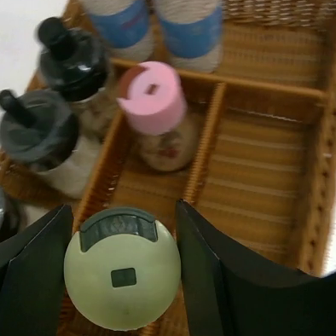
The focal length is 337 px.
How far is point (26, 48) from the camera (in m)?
0.450
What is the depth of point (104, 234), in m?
0.133
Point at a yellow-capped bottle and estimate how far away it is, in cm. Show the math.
Position in the image: (123, 269)
Edge pixels: (122, 207), (122, 330)
Apparent size = 330 - 207 = 123 px
Physical size ≈ 4.6 cm
Distance from the camera = focal length · physical size / apparent size = 337 · 4.6 / 123 = 12.6 cm
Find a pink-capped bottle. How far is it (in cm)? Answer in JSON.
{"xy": [155, 101], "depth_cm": 24.5}
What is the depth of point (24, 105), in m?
0.242
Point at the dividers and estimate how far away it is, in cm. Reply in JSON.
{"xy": [205, 143], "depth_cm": 29.0}
